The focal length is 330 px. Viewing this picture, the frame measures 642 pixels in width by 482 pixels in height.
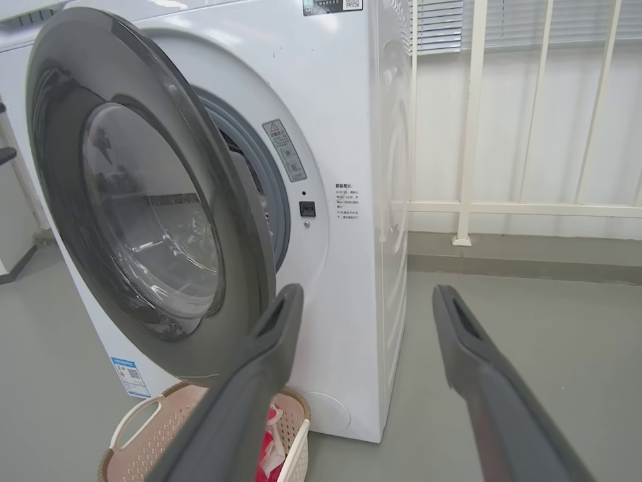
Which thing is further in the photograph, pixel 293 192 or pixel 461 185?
pixel 461 185

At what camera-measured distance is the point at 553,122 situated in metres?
1.093

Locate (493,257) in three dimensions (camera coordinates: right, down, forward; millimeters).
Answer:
(635, 59, 1156)

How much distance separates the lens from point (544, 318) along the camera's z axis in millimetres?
900

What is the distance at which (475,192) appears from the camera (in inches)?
49.95

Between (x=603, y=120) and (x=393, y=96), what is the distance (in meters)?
1.023

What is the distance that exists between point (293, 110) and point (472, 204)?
40.19 inches

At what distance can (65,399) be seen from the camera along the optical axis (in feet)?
2.675

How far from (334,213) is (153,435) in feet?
1.644

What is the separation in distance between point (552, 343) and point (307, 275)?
73.6 cm

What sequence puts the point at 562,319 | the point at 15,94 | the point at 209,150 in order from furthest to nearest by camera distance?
the point at 562,319 > the point at 15,94 > the point at 209,150

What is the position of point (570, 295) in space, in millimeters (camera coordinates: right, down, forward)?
(834, 179, 999)

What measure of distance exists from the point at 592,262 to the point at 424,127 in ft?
2.568

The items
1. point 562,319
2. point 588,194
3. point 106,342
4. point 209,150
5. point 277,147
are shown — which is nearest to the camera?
point 209,150

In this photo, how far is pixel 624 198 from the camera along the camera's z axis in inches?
42.42

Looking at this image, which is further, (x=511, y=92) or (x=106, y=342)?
(x=511, y=92)

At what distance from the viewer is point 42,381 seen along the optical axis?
89.1 cm

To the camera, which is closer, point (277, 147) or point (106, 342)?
point (277, 147)

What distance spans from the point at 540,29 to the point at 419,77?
402mm

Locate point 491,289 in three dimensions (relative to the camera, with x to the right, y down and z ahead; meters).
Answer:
(0.597, 0.169, 1.092)

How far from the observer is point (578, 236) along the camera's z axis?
122.4 cm

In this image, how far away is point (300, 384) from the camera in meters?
0.569

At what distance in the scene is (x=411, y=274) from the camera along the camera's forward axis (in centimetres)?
125.3
